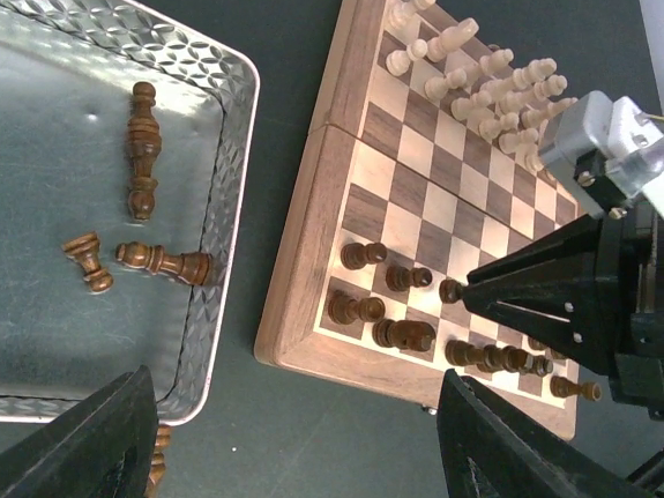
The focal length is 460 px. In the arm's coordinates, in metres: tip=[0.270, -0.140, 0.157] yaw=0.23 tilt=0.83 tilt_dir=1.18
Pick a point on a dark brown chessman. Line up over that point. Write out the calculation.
Dark brown chessman: pixel (191, 267)
Going straight down, the gripper lands at: (136, 361)
Offset right in the image: about 0.018 m
Offset up in the image: about 0.045 m
Image right, in the arm's axes = (cos(yaw), sin(yaw)) = (cos(0.23), sin(0.23)) = (0.974, 0.228)
Image up, in the arm's axes = (-sin(yaw), cos(yaw)) = (-0.228, 0.974)
Move = offset right * image right + offset up * image up = 0.018 * (0.974, 0.228) + 0.045 * (-0.228, 0.974) = (0.007, 0.048) m
New position = tip + move = (0.270, -0.140) + (0.007, 0.048) = (0.277, -0.092) m
Length of the move = sqrt(0.007^2 + 0.048^2) = 0.049 m
Already lined up (within 0.02 m)? 0.049 >= 0.02, so no
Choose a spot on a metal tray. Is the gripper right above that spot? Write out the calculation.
Metal tray: pixel (36, 51)
Going straight down, the gripper lands at: (136, 361)
Offset right in the image: about -0.059 m
Offset up in the image: about 0.144 m
Image right, in the arm's axes = (cos(yaw), sin(yaw)) = (cos(0.23), sin(0.23)) = (0.974, 0.228)
Image up, in the arm's axes = (-sin(yaw), cos(yaw)) = (-0.228, 0.974)
Move = offset right * image right + offset up * image up = -0.059 * (0.974, 0.228) + 0.144 * (-0.228, 0.974) = (-0.090, 0.127) m
New position = tip + move = (0.270, -0.140) + (-0.090, 0.127) = (0.180, -0.013) m
Length of the move = sqrt((-0.090)^2 + 0.127^2) = 0.156 m
Lined up (within 0.02 m)? 0.156 >= 0.02, so no
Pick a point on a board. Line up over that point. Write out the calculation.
Board: pixel (403, 176)
Going straight down, the gripper lands at: (136, 361)
Offset right in the image: about 0.155 m
Offset up in the image: about 0.116 m
Image right, in the arm's axes = (cos(yaw), sin(yaw)) = (cos(0.23), sin(0.23)) = (0.974, 0.228)
Image up, in the arm's axes = (-sin(yaw), cos(yaw)) = (-0.228, 0.974)
Move = offset right * image right + offset up * image up = 0.155 * (0.974, 0.228) + 0.116 * (-0.228, 0.974) = (0.125, 0.148) m
New position = tip + move = (0.270, -0.140) + (0.125, 0.148) = (0.395, 0.008) m
Length of the move = sqrt(0.125^2 + 0.148^2) = 0.194 m
Already lined up (within 0.02 m)? 0.194 >= 0.02, so no
